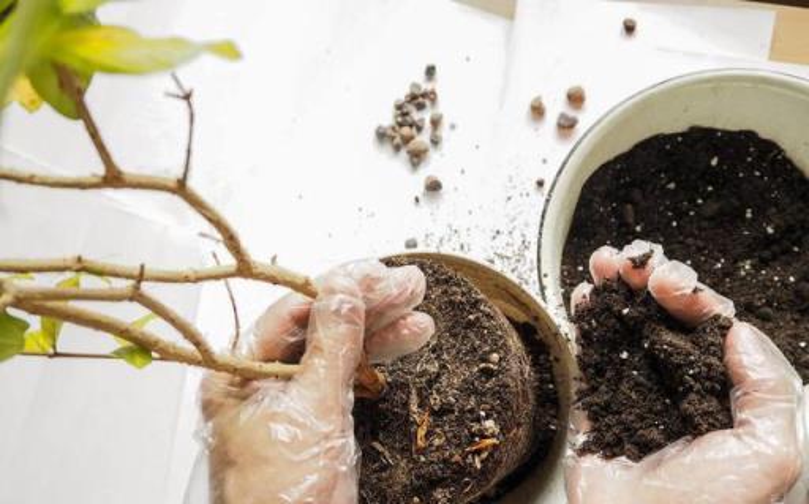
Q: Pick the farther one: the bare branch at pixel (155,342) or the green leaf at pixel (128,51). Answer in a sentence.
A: Of the pair the bare branch at pixel (155,342) and the green leaf at pixel (128,51), the one farther out is the bare branch.
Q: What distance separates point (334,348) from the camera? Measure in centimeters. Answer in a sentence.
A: The estimated depth of point (334,348) from the camera is 66.6 cm.
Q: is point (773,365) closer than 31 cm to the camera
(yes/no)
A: no
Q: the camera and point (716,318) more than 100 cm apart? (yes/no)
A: no
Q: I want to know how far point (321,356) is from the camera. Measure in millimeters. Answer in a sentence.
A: The camera is separated from point (321,356) by 666 mm.
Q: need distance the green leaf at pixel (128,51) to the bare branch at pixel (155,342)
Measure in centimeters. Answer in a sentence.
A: The segment joining the green leaf at pixel (128,51) and the bare branch at pixel (155,342) has a length of 18.1 cm.
